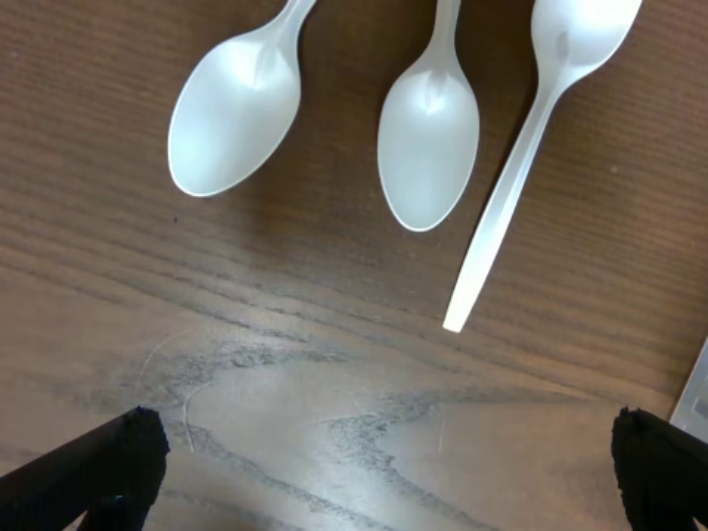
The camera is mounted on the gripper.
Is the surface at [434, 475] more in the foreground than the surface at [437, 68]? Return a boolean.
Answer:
false
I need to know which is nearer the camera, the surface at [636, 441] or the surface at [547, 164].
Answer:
surface at [636, 441]
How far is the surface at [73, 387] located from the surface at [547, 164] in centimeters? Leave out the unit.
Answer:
21.0
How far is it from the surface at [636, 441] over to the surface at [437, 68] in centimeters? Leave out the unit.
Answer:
14.1
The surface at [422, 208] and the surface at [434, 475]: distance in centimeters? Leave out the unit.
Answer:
12.0
